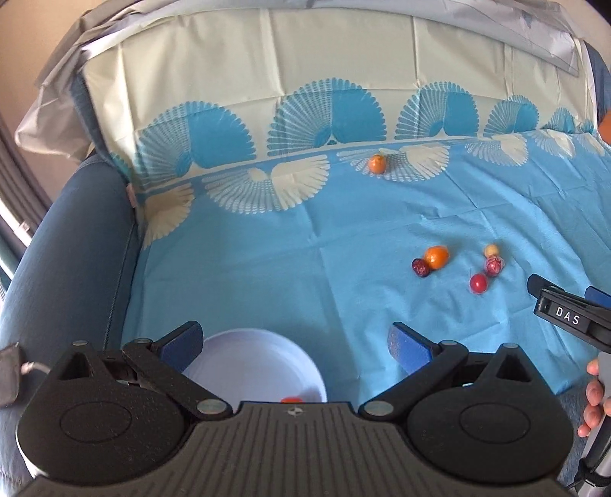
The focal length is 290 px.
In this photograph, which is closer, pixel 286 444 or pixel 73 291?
pixel 286 444

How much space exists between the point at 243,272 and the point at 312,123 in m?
0.349

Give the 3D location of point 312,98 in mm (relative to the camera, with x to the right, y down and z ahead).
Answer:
(32, -328, 528)

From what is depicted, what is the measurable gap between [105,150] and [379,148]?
62.8 cm

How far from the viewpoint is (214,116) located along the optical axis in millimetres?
511

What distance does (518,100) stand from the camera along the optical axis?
1.800 feet

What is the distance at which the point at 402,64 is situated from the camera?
500 mm

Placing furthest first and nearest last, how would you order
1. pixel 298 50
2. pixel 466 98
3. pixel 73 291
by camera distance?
pixel 466 98 > pixel 298 50 > pixel 73 291

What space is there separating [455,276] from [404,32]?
0.529m

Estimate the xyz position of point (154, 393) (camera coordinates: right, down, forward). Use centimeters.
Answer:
(-3.7, 3.6, 6.0)

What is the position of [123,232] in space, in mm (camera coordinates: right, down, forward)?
(-341, -46, 480)

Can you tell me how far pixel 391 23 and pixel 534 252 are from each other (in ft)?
1.789

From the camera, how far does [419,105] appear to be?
563 mm

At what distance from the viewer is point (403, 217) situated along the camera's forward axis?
0.473 meters

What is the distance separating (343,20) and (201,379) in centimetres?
68.3

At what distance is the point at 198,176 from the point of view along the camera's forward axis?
1.889ft

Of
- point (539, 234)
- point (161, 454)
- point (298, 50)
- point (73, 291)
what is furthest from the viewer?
point (298, 50)

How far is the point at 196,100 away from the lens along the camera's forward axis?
483 millimetres

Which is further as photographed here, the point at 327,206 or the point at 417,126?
the point at 417,126

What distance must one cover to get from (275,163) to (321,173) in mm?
105

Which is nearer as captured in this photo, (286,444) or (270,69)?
(286,444)

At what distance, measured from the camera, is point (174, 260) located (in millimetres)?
477

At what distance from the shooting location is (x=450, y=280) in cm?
38.0
